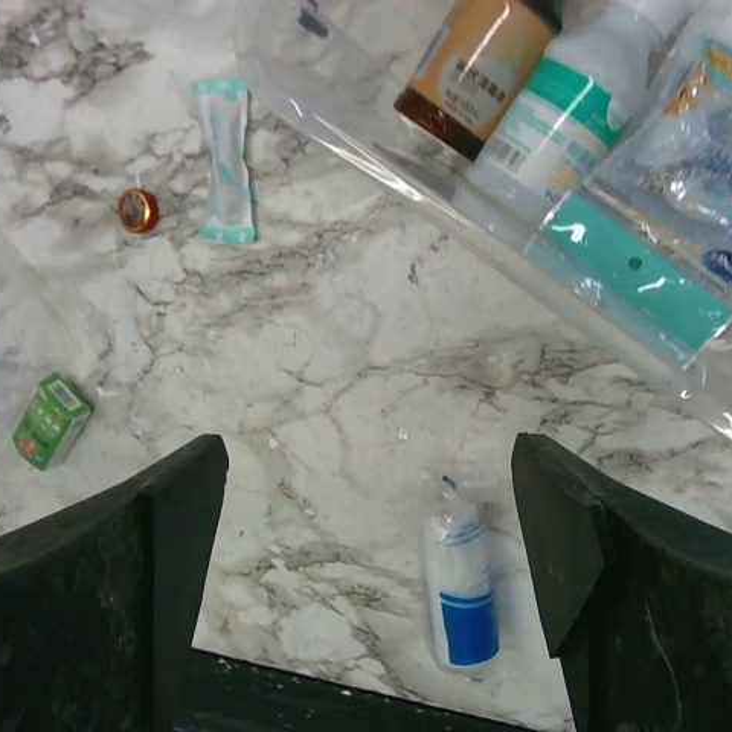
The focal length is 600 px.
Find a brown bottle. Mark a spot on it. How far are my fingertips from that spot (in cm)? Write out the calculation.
Where the fingertips would meet: at (368, 442), depth ≈ 14.9 cm
Brown bottle: at (473, 61), depth ≈ 23.6 cm
Forward = object depth - fingertip depth = 23.6 - 14.9 = 8.7 cm
Right of the fingertips ≈ 3.7 cm
Down from the fingertips ≈ -14.0 cm
Distance = √(forward² + right² + down²) = √(8.7² + 3.7² + (-14.0)²) = 16.9 cm
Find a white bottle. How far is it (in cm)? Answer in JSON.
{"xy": [558, 110], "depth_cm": 22.7}
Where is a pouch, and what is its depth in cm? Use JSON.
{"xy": [706, 168], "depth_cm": 21.3}
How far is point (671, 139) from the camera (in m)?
0.22
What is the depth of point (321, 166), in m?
0.32
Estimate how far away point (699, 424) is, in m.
0.27
